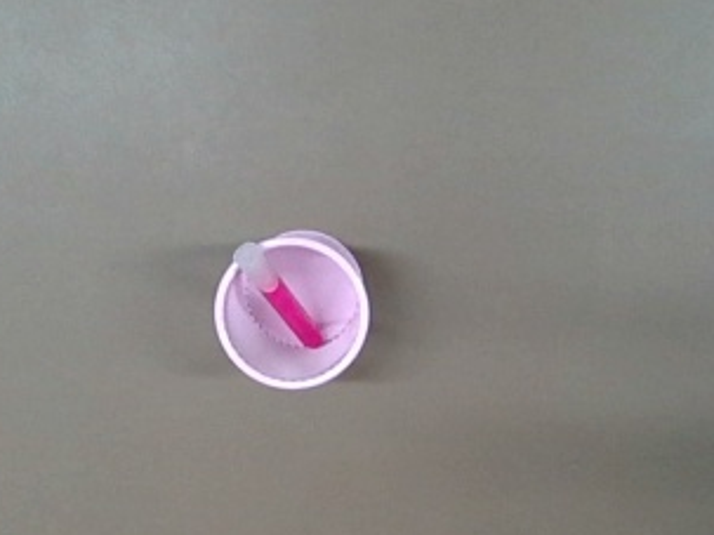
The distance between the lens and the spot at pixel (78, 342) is 634 millimetres.
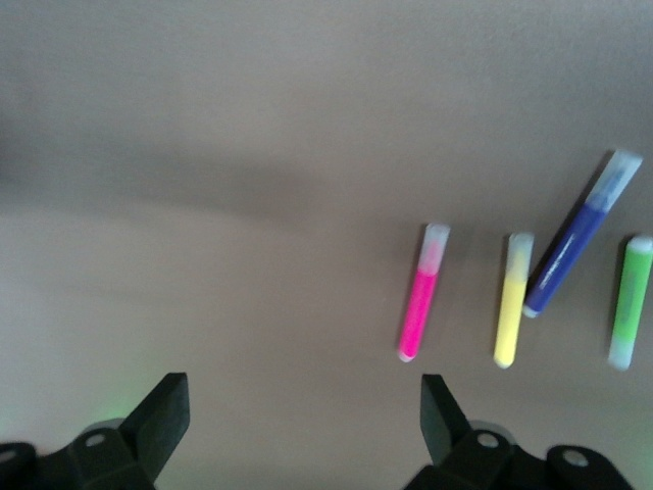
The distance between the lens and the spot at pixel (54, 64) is 224 millimetres.
